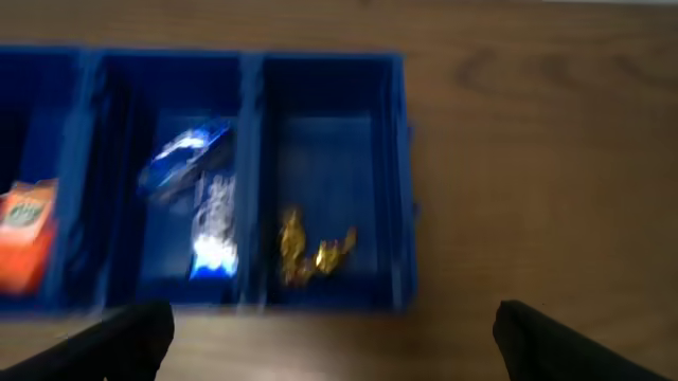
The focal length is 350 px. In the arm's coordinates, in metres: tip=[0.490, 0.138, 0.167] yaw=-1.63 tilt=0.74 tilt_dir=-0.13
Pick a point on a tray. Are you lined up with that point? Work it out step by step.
Tray: at (334, 159)
Going straight down, the gripper lands at: (324, 287)
Offset right in the image ≈ 0.005 m
Offset up in the image ≈ 0.101 m
Image right, in the arm's axes = (cos(yaw), sin(yaw)) = (cos(-1.63), sin(-1.63)) = (-0.059, -0.998)
Image up, in the arm's axes = (-sin(yaw), cos(yaw)) = (0.998, -0.059)
Move = offset right · image right + offset up · image up = 0.005 · (-0.059, -0.998) + 0.101 · (0.998, -0.059) = (0.101, -0.011) m
Target = tip + move = (0.490, 0.138) + (0.101, -0.011) = (0.591, 0.127) m
Distance to move = √(0.101² + (-0.011)²) = 0.102 m
Lined up (within 0.02 m)? 0.102 ≥ 0.02, so no
